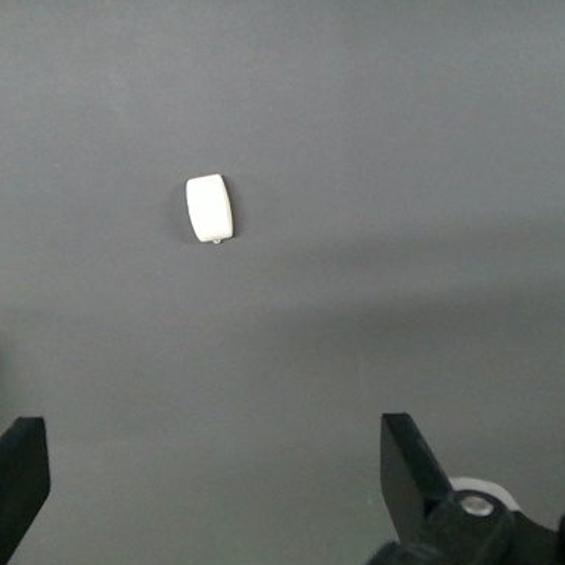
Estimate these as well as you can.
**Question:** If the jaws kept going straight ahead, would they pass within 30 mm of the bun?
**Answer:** No

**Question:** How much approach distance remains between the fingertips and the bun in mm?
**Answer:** Something like 387 mm.

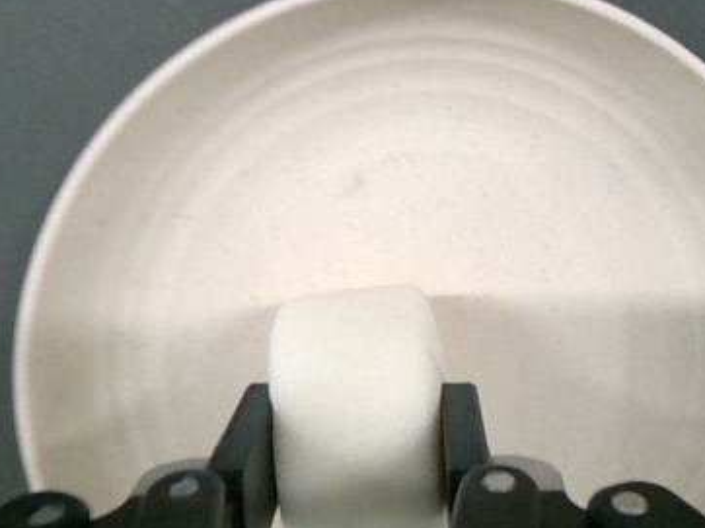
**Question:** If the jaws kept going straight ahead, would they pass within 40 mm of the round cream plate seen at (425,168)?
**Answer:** No

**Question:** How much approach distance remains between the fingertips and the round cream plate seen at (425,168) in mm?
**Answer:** Something like 37 mm.

